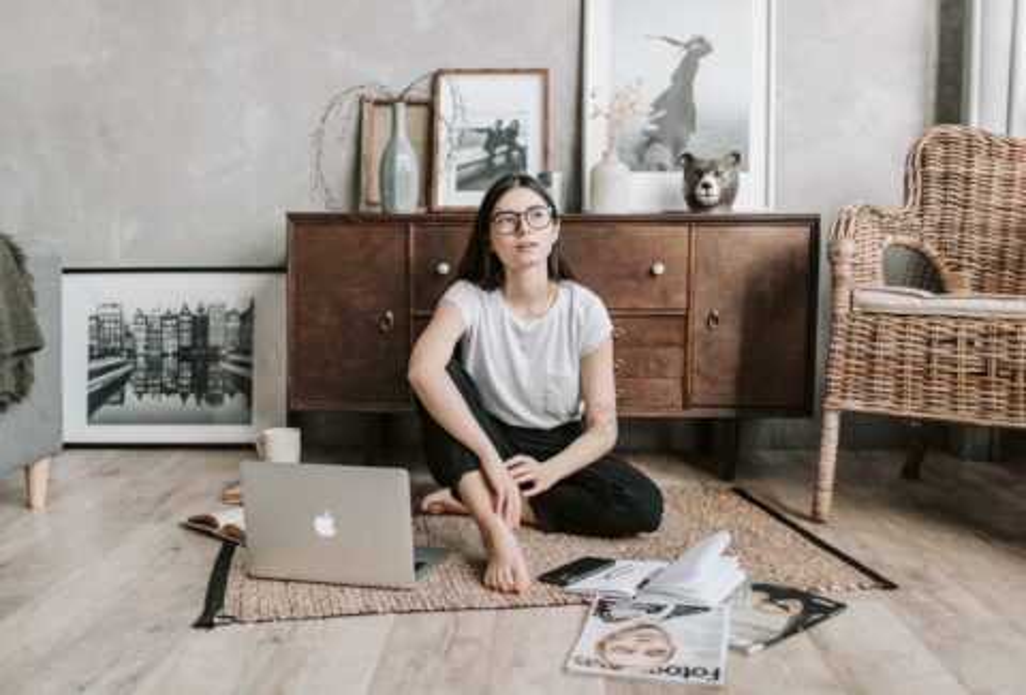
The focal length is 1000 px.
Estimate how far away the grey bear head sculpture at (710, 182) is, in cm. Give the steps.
Opposite edges: (727, 153), (727, 212)
Actual size ≈ 16.6 cm
Size in the image = 212 − 153 = 59 px
Distance from the camera = focal length × actual size / size in the image = 1000 × 16.6 / 59 = 281.4 cm
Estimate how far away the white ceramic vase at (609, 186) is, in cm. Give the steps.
Opposite edges: (610, 151), (608, 213)
Actual size ≈ 17.8 cm
Size in the image = √((610 − 608)² + (213 − 151)²) = 62 px
Distance from the camera = focal length × actual size / size in the image = 1000 × 17.8 / 62 = 287.1 cm
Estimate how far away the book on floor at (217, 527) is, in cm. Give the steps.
Opposite edges: (181, 524), (244, 524)
Actual size ≈ 13.5 cm
Size in the image = 244 − 181 = 63 px
Distance from the camera = focal length × actual size / size in the image = 1000 × 13.5 / 63 = 214.3 cm
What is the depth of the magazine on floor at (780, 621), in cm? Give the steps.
Opposite edges: (730, 647), (833, 599)
Actual size ≈ 18.4 cm
Size in the image = √((833 − 730)² + (647 − 599)²) = 114 px
Distance from the camera = focal length × actual size / size in the image = 1000 × 18.4 / 114 = 161.4 cm
